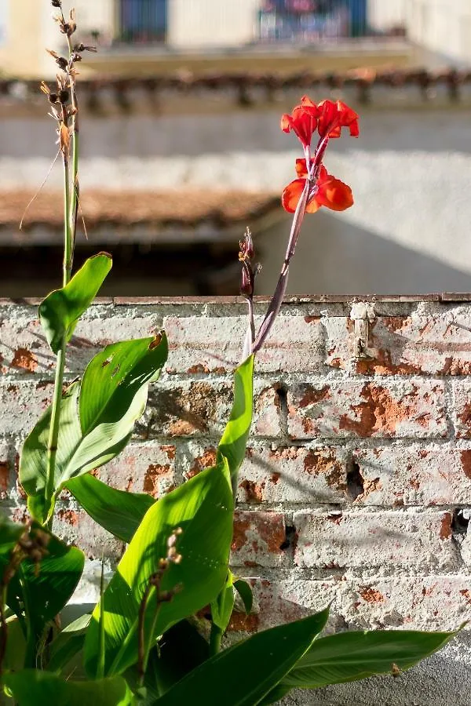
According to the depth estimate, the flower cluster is 184 centimeters from the camera.
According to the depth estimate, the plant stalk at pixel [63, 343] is 179 centimeters from the camera.
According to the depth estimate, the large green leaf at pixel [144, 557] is 168 centimeters from the camera.
